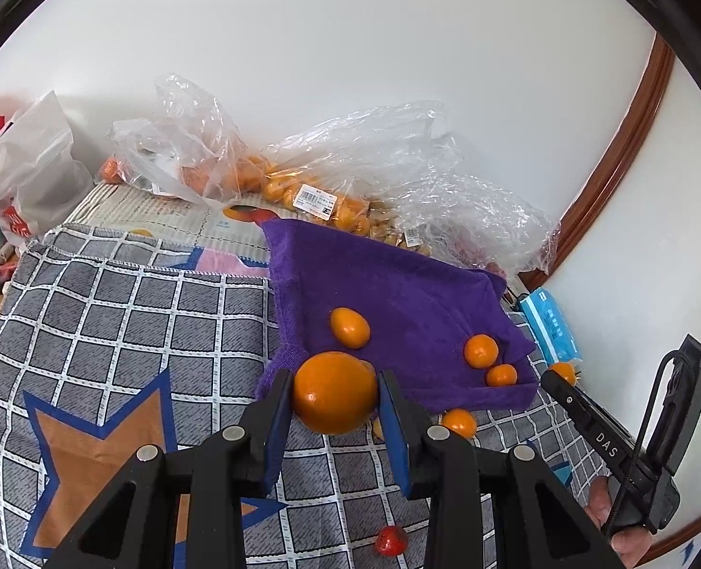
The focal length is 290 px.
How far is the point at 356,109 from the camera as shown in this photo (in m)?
0.399

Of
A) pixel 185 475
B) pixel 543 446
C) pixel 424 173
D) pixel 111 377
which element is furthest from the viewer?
pixel 424 173

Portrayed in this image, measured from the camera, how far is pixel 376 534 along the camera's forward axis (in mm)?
152

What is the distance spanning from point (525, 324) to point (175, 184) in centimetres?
57.3

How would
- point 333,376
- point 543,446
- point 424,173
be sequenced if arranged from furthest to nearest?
point 424,173 → point 543,446 → point 333,376

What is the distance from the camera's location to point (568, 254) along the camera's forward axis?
0.623 metres

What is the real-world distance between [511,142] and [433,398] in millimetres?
511

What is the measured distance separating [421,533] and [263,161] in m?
0.467

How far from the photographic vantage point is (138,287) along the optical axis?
8.30 inches

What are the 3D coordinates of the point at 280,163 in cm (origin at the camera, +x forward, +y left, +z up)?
(37.8, 9.5, 17.1)

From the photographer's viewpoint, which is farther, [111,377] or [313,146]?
[313,146]

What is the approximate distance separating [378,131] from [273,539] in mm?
457

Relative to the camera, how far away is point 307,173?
15.31 inches

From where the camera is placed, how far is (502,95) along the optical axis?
39.6cm

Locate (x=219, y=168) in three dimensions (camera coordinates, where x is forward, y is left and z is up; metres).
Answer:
(0.234, 0.118, 0.108)

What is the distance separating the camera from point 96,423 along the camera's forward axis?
12.0 centimetres

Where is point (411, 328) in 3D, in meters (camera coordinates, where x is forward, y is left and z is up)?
(0.327, -0.070, -0.050)

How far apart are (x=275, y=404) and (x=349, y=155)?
380mm

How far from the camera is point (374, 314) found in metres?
0.317

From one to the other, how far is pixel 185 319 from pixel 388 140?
0.354 metres

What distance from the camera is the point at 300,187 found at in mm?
393

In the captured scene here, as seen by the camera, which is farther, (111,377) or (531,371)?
(531,371)
